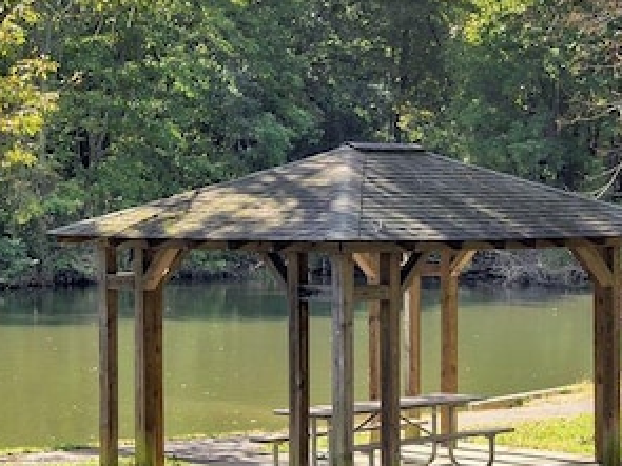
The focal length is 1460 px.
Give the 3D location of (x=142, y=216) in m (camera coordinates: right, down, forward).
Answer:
(-1.56, -0.16, 13.64)

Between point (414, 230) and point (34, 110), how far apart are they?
981cm

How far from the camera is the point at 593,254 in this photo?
13.5 metres

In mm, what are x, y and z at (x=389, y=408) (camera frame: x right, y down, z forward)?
(661, 1480, 12395)

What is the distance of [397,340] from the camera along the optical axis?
12219 millimetres

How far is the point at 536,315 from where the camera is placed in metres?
40.4

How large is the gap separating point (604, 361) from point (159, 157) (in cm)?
3730

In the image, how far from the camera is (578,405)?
2064 cm

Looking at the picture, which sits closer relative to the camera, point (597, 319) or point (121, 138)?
point (597, 319)

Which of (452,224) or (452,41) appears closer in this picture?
(452,224)

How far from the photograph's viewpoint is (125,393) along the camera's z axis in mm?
26176

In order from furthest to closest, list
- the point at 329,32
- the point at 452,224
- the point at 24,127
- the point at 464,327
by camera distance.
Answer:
the point at 329,32
the point at 464,327
the point at 24,127
the point at 452,224

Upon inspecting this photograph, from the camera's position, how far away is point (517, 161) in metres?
52.4

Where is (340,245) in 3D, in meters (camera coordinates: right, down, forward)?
(0.24, 0.10, 11.82)

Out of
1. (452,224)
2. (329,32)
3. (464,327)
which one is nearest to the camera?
(452,224)

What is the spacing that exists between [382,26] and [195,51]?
13362mm

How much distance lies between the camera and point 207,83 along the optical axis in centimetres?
4888

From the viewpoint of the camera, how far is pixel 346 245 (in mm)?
11838

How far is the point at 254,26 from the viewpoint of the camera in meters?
52.7

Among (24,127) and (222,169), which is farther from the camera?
(222,169)

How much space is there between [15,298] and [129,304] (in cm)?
371

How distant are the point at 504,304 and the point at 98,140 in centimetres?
1542

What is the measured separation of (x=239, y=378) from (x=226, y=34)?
25.4 metres
